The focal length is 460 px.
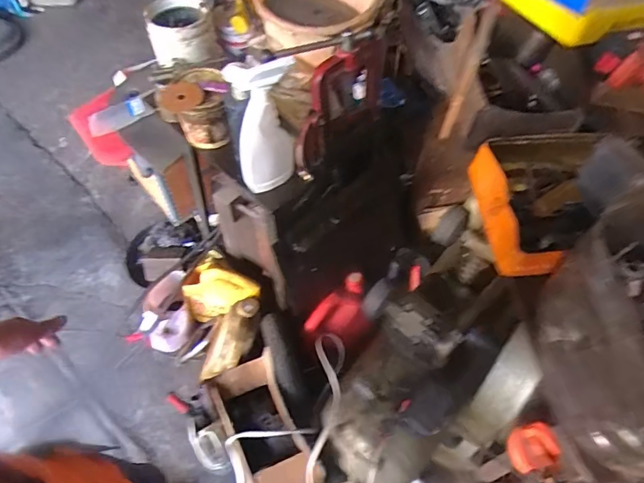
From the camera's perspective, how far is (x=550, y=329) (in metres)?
0.600

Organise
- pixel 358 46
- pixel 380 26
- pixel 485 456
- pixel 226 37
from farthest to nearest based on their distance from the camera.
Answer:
1. pixel 380 26
2. pixel 485 456
3. pixel 226 37
4. pixel 358 46

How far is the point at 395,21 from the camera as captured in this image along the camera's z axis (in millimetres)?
1499

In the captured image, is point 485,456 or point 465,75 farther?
point 485,456

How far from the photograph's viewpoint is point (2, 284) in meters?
1.474

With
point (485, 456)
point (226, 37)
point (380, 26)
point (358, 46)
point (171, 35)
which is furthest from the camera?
point (380, 26)

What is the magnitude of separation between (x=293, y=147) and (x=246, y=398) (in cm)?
71.6

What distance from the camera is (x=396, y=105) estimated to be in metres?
1.030

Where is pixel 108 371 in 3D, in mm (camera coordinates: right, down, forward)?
(-644, 394, 1376)

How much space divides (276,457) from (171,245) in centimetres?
77.2

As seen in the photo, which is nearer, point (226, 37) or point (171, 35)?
point (171, 35)

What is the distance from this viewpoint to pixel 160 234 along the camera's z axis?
1521 mm

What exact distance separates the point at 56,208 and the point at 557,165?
1729 mm

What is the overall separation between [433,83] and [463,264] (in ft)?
1.515

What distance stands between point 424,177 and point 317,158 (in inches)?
28.39

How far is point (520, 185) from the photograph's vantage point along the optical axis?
761mm

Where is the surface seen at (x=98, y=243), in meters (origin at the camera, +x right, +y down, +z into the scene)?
(-0.811, 0.006, 1.652)

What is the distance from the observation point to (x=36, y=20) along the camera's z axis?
2.303 meters

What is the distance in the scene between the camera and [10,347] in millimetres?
592

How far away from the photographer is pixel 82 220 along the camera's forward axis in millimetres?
1707

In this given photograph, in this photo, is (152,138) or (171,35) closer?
(171,35)

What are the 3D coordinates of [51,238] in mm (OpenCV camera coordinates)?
(-981, -12, 1650)

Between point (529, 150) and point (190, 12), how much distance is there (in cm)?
74.2
